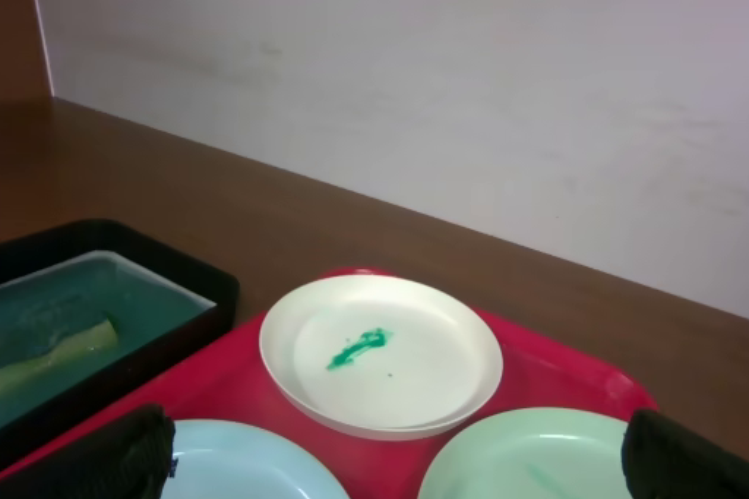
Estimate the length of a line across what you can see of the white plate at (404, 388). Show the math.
Real span ≈ 18.4 cm
Opposite edges: (264, 357), (501, 357)
Span in the image = 501 − 264 = 237 px
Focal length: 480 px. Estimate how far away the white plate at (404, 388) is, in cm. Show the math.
Distance = focal length × real span ÷ span in the image = 480 × 18.4 ÷ 237 = 37.3 cm
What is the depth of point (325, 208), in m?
0.650
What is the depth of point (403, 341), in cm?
40.4
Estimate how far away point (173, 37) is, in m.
0.766
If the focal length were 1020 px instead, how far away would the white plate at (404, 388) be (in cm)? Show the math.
Distance = focal length × real span ÷ span in the image = 1020 × 18.4 ÷ 237 = 79.2 cm
